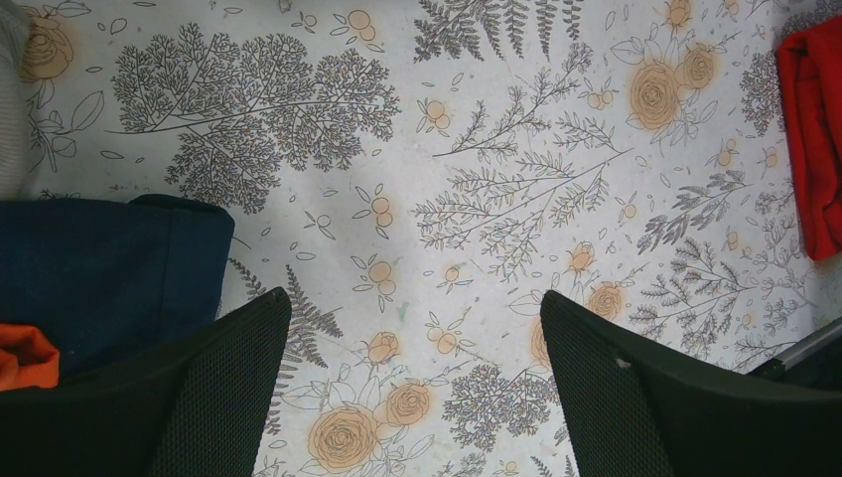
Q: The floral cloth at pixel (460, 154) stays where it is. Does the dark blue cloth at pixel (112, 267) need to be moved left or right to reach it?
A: right
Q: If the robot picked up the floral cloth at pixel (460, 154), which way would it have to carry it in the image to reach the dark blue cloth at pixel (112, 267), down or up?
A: down
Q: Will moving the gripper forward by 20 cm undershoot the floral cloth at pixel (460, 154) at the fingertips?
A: nope
